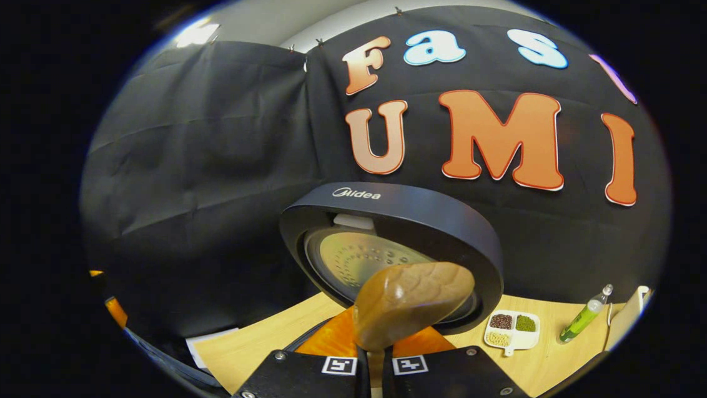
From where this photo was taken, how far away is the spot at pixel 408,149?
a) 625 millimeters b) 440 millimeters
a
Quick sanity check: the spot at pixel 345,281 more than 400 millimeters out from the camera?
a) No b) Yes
a
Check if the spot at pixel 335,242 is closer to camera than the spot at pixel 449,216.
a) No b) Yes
a
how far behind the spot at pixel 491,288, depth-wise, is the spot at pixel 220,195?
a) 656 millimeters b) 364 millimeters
a
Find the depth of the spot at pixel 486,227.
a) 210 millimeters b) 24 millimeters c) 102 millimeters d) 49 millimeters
c
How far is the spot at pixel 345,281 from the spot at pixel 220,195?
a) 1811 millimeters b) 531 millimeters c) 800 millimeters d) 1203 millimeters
c
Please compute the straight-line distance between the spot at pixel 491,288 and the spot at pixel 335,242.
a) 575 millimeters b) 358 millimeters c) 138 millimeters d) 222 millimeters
c
